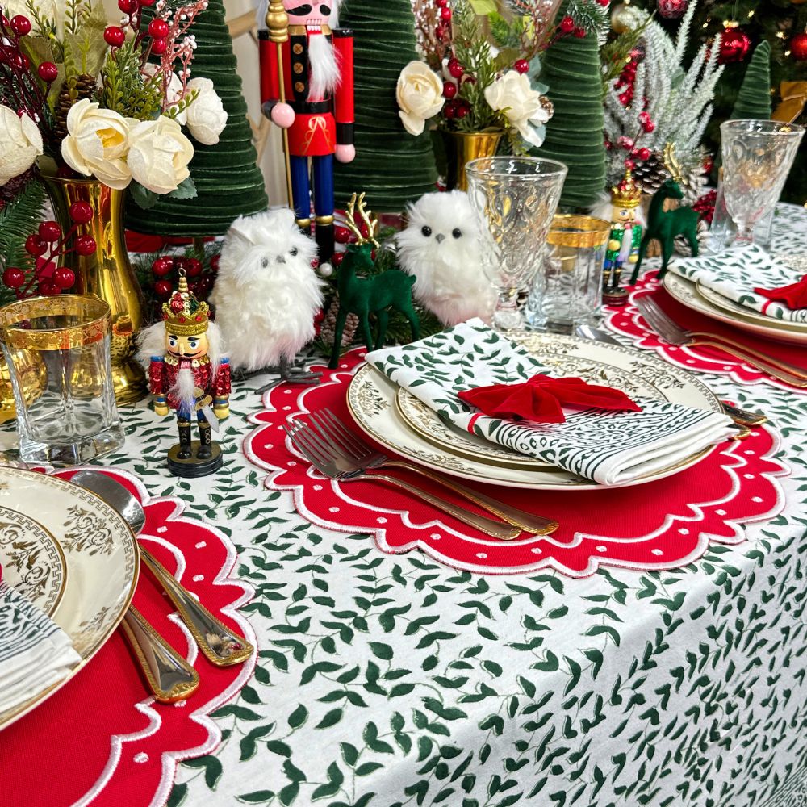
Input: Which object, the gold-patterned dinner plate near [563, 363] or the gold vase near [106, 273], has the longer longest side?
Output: gold-patterned dinner plate
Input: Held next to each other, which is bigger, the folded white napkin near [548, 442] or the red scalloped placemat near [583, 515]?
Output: red scalloped placemat
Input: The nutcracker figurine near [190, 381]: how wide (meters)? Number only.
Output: 0.056
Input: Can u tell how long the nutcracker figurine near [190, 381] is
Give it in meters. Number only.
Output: 0.141
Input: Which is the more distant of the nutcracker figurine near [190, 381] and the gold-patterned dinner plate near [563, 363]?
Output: gold-patterned dinner plate
